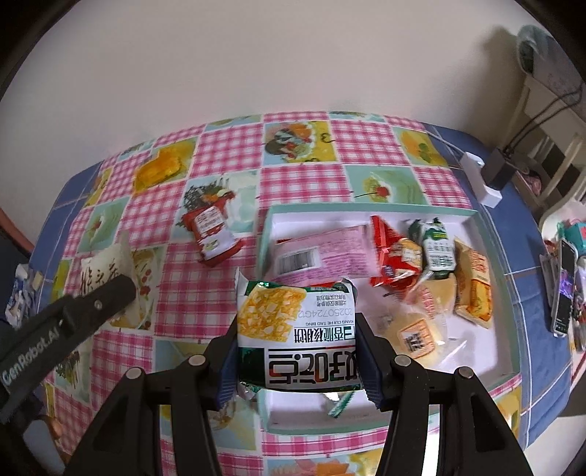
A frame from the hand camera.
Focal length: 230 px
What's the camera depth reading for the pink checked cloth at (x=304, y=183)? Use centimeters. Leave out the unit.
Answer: 30.9
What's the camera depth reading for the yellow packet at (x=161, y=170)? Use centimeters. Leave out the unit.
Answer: 30.9
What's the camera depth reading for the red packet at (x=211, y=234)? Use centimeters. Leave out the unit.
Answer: 24.5
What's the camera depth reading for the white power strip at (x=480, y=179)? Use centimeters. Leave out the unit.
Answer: 28.3
